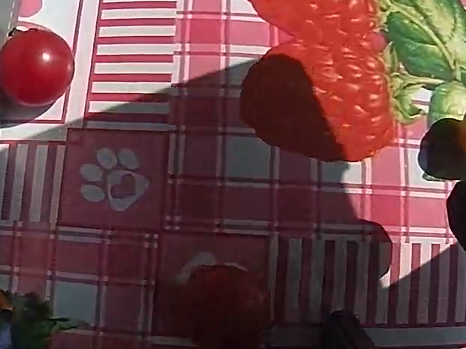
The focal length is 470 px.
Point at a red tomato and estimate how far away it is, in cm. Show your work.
Location: (36, 64)
Endpoints: (16, 103), (52, 32)
Span in pixels = sqrt((52 - 16)^2 + (103 - 32)^2) = 80 px
Actual span ≈ 2.3 cm
Distance = focal length * actual span / span in pixels = 470 * 2.3 / 80 = 13.5 cm
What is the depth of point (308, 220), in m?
0.127
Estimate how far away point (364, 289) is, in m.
0.122
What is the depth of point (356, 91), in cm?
13.1
